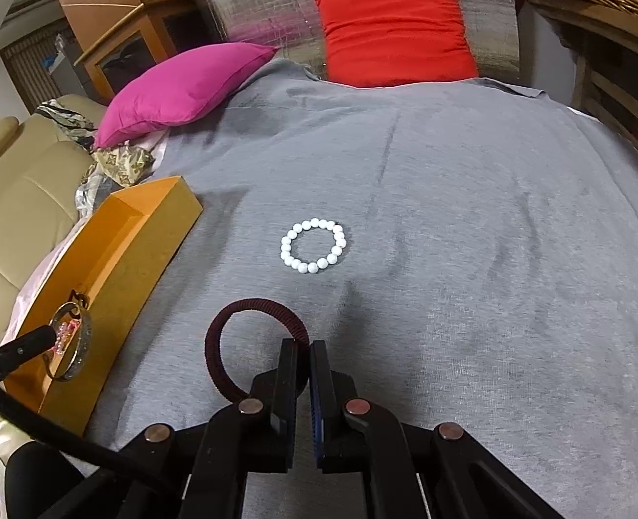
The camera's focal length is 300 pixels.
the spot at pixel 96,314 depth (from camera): 24 cm.
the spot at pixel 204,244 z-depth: 34 cm.
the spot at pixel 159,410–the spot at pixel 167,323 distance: 9 cm.
